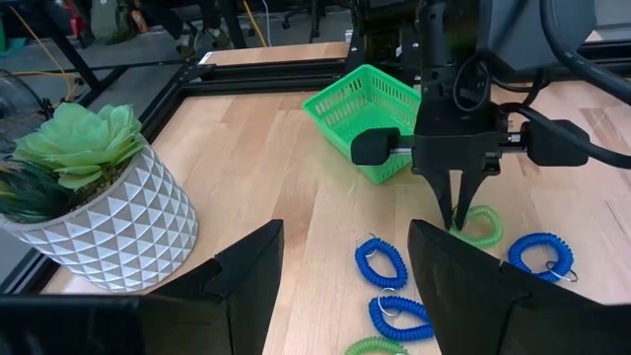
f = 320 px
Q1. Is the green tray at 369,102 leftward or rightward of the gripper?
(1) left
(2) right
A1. (2)

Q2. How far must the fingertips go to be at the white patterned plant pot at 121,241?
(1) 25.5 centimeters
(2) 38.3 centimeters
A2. (1)

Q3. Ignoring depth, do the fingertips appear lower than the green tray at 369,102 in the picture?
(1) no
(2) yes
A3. (2)

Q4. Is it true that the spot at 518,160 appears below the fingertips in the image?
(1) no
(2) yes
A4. (1)

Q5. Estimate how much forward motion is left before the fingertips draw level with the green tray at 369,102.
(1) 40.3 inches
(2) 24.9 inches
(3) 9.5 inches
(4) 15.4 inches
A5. (4)

